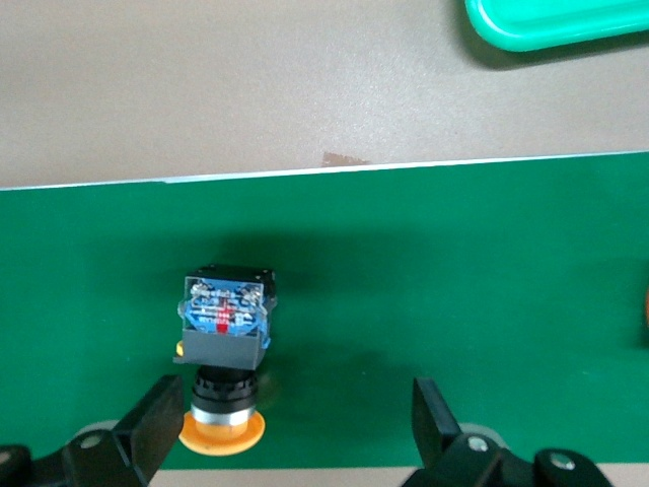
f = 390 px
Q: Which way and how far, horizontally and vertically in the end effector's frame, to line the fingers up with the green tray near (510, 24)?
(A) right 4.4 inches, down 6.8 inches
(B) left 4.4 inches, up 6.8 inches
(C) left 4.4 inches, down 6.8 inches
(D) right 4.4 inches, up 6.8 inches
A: D
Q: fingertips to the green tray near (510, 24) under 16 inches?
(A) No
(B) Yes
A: B
